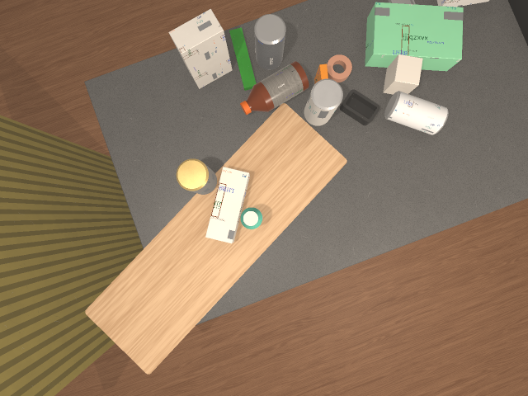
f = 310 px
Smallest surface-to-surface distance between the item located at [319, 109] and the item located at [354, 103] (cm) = 2.3cm
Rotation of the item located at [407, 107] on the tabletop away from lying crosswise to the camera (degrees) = 20°
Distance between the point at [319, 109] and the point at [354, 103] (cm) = 15.7cm
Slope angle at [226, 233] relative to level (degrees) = 0°
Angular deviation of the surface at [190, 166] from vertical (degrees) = 90°
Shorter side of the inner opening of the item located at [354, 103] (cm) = 3.5cm
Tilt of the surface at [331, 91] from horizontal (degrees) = 0°
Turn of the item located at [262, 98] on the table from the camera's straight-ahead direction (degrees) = 59°
